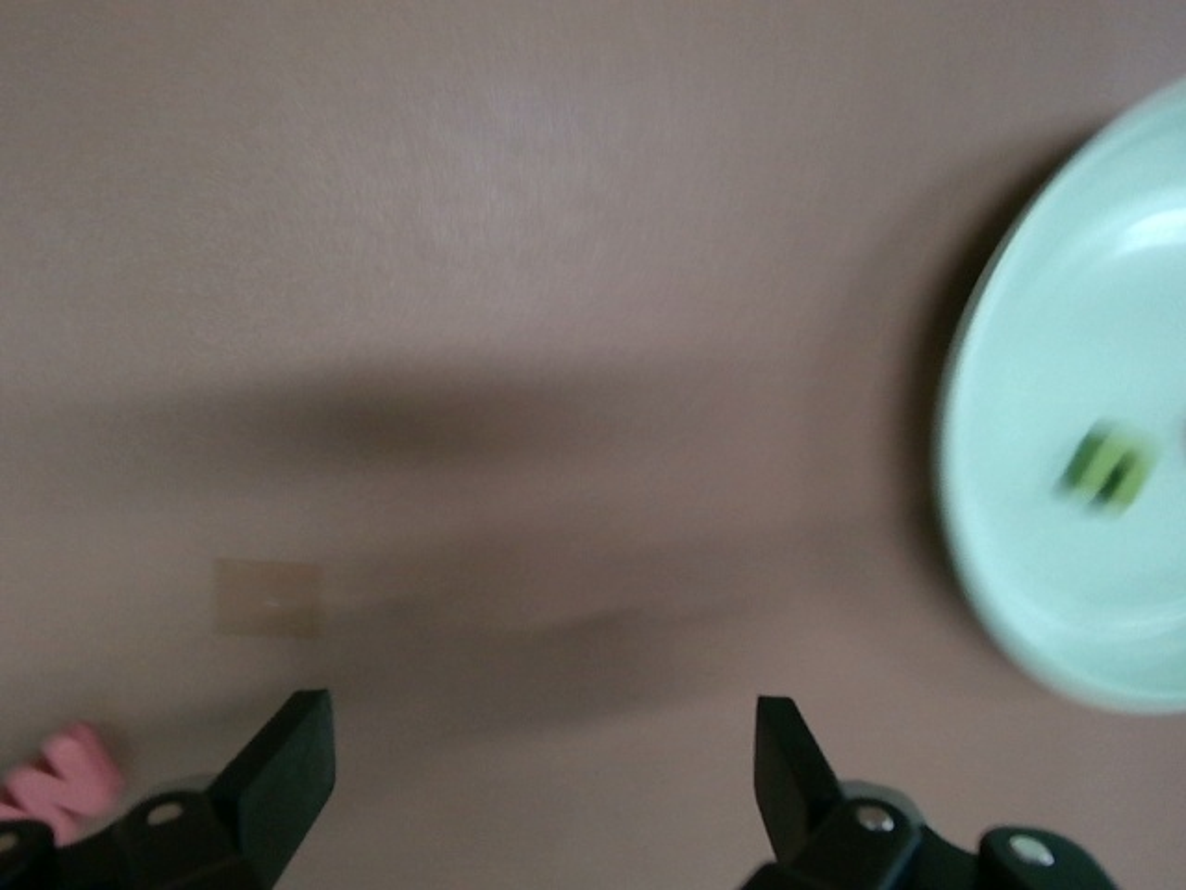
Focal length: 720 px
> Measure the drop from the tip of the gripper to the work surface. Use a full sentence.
The fingertips are 6.0 cm off the work surface.
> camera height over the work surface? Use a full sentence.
The camera is 21.0 cm above the work surface.
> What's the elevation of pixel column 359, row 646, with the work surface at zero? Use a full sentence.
Measured up from the work surface, pixel column 359, row 646 is at 0.0 cm.
